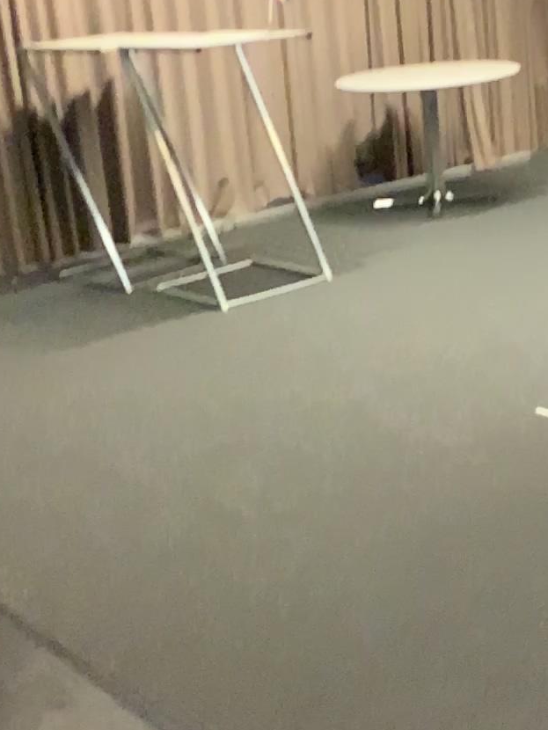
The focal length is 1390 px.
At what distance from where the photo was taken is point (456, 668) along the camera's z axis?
2.89 m

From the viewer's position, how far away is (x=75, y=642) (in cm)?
321

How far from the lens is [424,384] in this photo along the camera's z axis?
15.4 feet

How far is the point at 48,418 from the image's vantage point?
4690mm

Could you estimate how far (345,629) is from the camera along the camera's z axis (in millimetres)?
3108

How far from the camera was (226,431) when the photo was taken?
14.5ft
